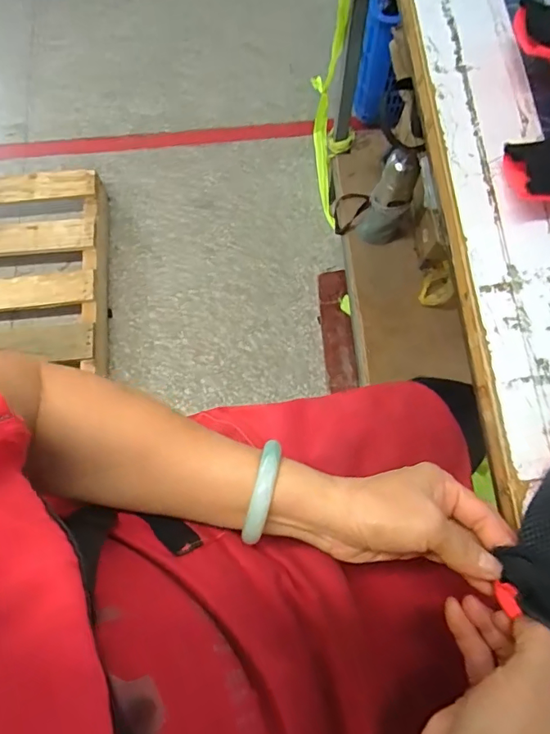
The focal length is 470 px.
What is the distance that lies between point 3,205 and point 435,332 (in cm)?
109.2

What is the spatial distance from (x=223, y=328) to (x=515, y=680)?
39.44 inches

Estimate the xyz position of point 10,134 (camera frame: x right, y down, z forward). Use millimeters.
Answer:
(-756, -663, 1352)

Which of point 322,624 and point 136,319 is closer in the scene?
point 322,624

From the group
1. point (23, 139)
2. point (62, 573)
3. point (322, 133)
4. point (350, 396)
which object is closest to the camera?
point (62, 573)

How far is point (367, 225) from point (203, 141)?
0.649 metres

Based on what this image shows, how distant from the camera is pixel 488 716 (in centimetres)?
24.4

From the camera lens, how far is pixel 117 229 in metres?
1.272

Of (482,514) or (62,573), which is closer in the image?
(62,573)

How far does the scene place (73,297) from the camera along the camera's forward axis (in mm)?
1099

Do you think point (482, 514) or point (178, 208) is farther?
point (178, 208)

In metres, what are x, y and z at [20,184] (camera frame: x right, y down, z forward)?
(-0.629, -0.450, 1.171)

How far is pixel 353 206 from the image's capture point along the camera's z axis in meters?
1.052

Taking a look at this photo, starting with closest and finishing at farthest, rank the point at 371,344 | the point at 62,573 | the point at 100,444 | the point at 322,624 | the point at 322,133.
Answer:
the point at 62,573 < the point at 100,444 < the point at 322,624 < the point at 371,344 < the point at 322,133

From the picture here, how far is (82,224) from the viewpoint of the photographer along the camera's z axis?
1134mm

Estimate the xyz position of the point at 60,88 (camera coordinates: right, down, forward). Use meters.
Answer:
(-0.633, -0.825, 1.401)

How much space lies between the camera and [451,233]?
16.09 inches

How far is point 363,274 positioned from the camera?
1.084 meters

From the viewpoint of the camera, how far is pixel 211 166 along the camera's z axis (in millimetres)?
1326

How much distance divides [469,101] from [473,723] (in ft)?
1.580

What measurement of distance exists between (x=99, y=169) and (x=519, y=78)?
1.151 meters

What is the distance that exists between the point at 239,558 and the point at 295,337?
855mm

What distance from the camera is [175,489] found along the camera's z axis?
0.299 m
